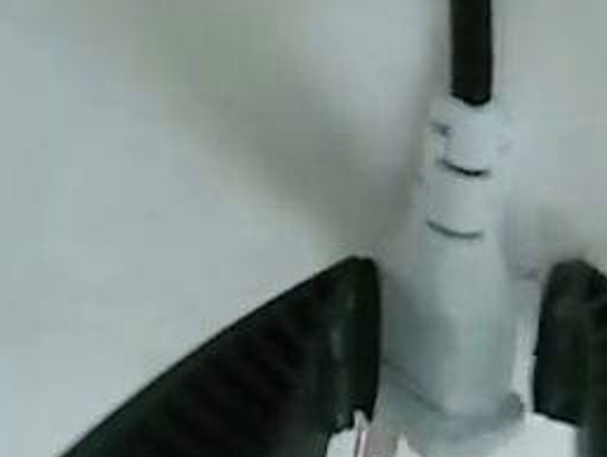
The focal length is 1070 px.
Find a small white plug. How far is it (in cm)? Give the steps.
Location: (450, 401)
Edges: (385, 310), (516, 326)
Apparent span = sqrt((516 - 385)^2 + (326 - 310)^2) = 132 px
Actual span ≈ 1.6 cm
Depth = focal length * actual span / apparent span = 1070 * 1.6 / 132 = 13.0 cm
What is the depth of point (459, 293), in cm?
11.8
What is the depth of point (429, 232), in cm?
11.7
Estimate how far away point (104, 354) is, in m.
0.14
